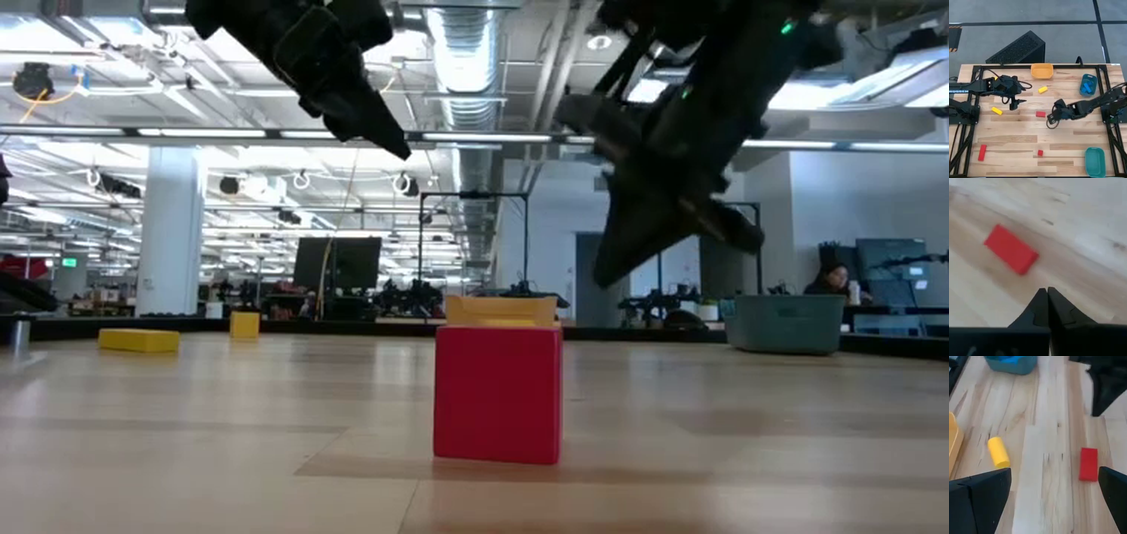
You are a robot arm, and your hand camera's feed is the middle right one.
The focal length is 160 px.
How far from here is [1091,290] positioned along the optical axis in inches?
6.35

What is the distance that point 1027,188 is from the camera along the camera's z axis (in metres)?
0.20

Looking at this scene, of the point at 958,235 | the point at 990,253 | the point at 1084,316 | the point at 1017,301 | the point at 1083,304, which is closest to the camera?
the point at 1084,316

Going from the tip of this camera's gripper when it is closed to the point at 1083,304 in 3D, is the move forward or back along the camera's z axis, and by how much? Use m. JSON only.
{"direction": "forward", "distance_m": 0.052}

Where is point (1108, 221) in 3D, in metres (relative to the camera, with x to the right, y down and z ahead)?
(0.071, -0.047, 0.167)

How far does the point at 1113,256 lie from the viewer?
0.16m

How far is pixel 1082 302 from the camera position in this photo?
16.2cm

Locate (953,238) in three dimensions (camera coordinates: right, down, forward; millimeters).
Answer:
(-124, -41, 228)

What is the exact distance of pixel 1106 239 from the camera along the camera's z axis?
6.48 inches

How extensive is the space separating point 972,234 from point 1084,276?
0.515 ft

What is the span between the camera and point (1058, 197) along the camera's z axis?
7.36 inches

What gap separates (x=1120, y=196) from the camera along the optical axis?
167mm

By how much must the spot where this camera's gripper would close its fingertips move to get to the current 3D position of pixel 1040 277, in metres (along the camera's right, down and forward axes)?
(-0.003, -0.008, 0.070)

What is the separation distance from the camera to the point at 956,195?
239 mm

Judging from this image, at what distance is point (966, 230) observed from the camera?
0.22 metres

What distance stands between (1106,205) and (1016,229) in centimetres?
10.2

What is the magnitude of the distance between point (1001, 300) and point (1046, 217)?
11.1cm

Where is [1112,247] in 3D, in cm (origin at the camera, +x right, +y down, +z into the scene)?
(7.3, -1.9, 16.1)

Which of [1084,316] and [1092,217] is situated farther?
[1092,217]

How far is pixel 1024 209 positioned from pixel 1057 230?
52 mm

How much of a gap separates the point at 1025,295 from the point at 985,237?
9.5 cm

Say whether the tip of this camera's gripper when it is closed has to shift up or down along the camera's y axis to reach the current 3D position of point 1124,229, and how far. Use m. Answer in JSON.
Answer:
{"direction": "up", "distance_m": 0.056}

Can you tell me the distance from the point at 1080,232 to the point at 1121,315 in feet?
0.30

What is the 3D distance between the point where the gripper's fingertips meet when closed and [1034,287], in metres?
0.07

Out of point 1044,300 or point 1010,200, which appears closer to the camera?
point 1044,300

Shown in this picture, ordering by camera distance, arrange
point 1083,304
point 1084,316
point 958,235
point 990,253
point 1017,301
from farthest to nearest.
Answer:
point 958,235 → point 990,253 → point 1017,301 → point 1083,304 → point 1084,316

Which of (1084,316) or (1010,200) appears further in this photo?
(1010,200)
